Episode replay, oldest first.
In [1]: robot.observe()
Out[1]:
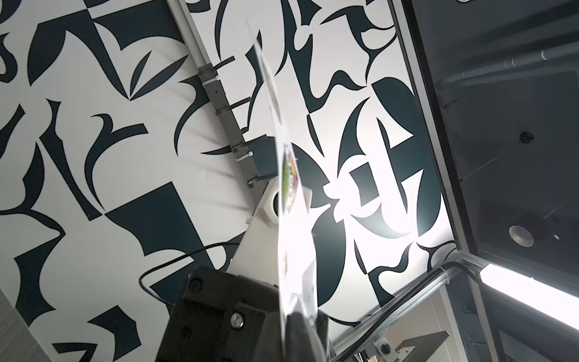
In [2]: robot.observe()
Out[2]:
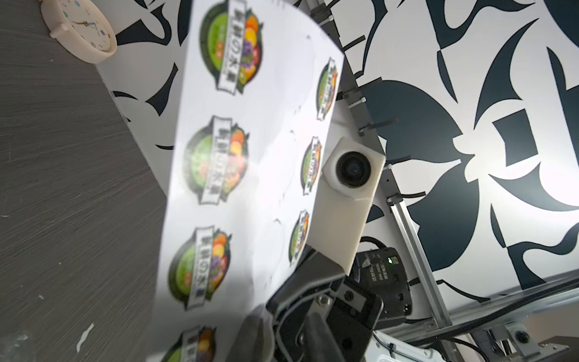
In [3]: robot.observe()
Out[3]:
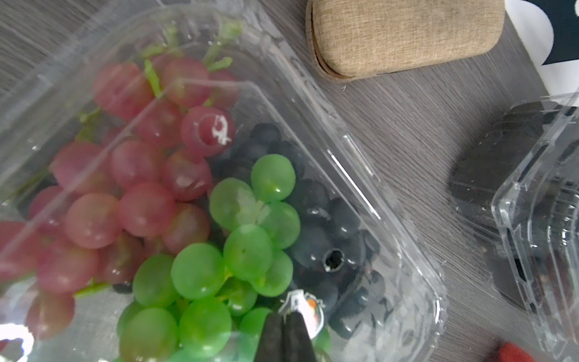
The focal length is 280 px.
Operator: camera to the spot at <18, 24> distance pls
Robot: 115 mm
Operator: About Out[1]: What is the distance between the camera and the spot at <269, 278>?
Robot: 195 mm
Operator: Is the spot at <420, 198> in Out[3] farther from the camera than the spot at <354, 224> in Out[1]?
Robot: no
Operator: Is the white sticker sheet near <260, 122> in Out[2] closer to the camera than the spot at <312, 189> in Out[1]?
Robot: yes
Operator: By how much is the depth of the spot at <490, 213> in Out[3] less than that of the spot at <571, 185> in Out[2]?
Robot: 363 mm
